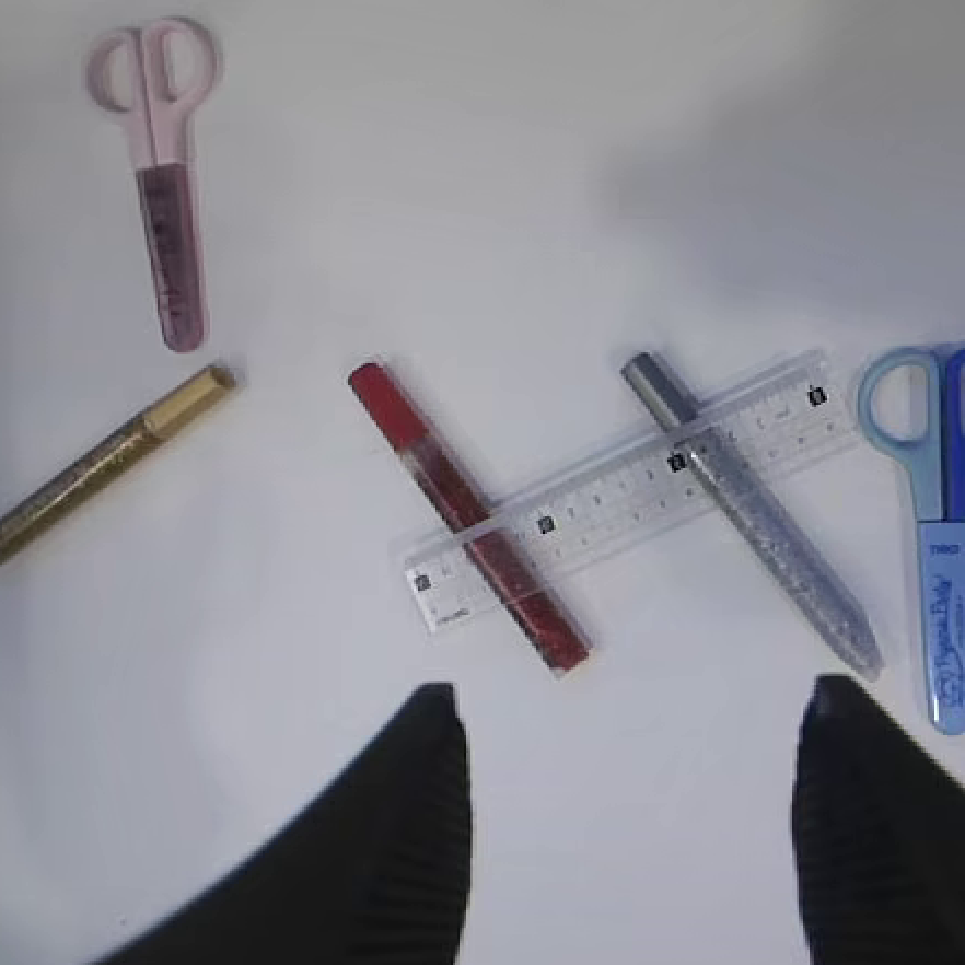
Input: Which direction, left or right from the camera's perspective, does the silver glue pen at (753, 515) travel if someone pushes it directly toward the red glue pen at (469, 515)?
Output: left
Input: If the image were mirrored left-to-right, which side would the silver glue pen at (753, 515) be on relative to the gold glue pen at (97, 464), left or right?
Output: left
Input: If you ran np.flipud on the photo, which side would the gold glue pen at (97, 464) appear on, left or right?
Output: left
